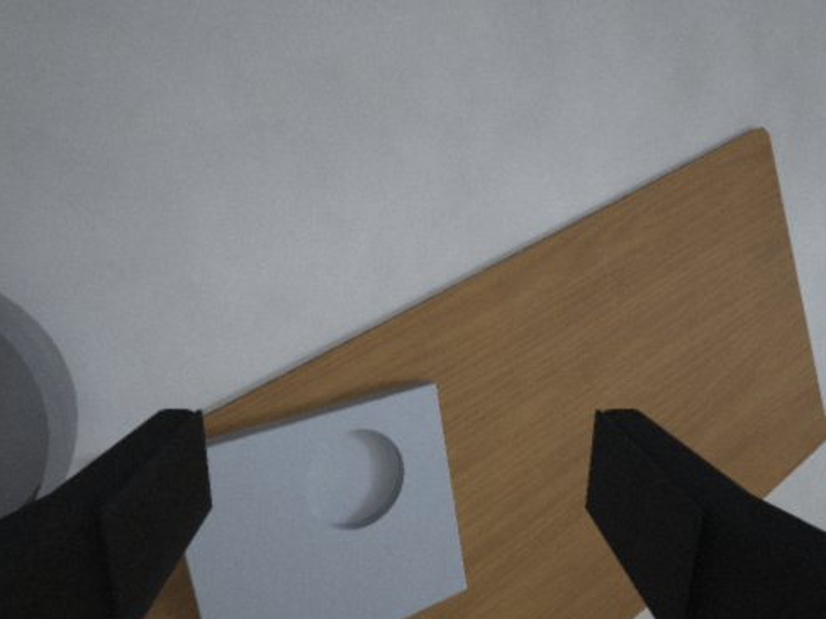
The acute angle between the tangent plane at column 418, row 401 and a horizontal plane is 0°.
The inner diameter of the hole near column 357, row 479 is 40 mm.
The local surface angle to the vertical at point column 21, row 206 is 90°.
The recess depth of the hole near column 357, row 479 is 6 mm.
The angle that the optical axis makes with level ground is 65°.
